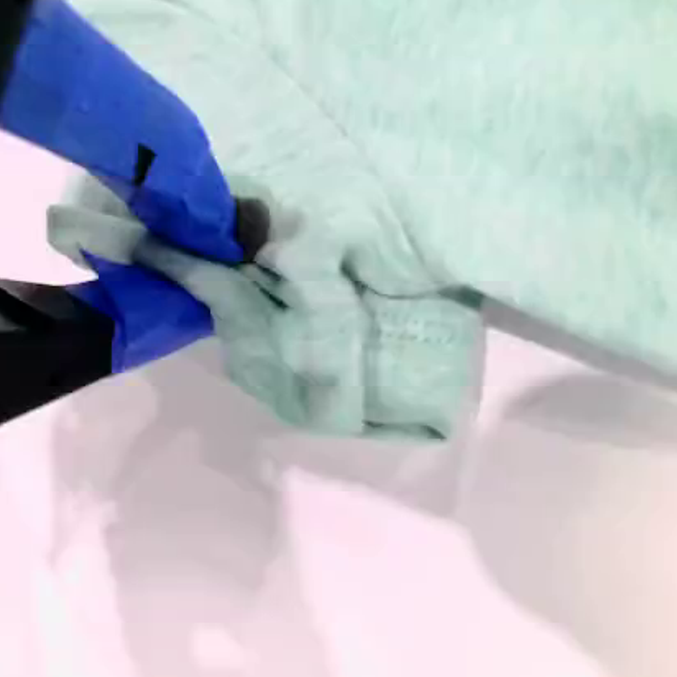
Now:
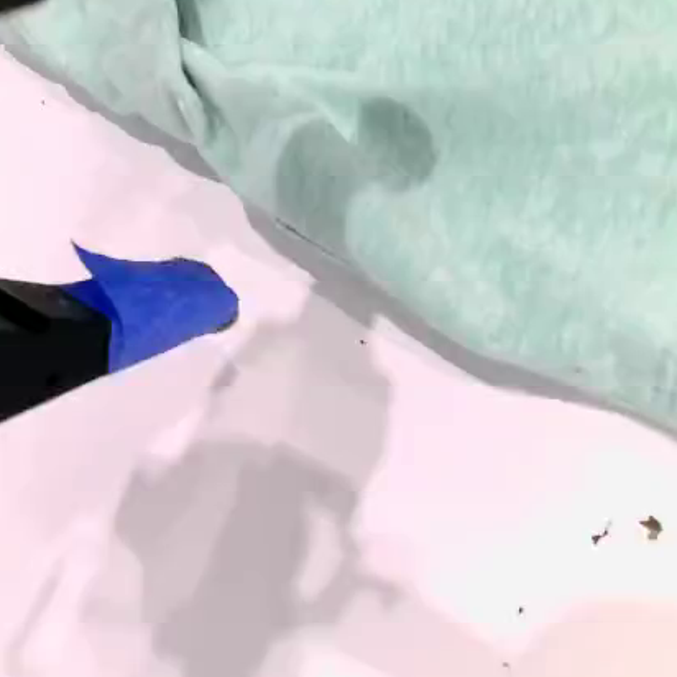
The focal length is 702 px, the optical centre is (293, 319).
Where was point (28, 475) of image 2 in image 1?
[474, 660]
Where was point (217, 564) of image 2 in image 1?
out of view
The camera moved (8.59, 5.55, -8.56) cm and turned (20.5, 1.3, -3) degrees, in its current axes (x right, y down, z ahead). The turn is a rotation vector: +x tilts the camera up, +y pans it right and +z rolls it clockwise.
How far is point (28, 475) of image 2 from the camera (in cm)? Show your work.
Same point in image 1: (474, 660)
Lens distortion: too large to triangulate
Depth: about 17.2 cm
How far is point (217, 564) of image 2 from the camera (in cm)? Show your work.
Same point in image 1: out of view, so can't triangulate
Depth: about 14.0 cm
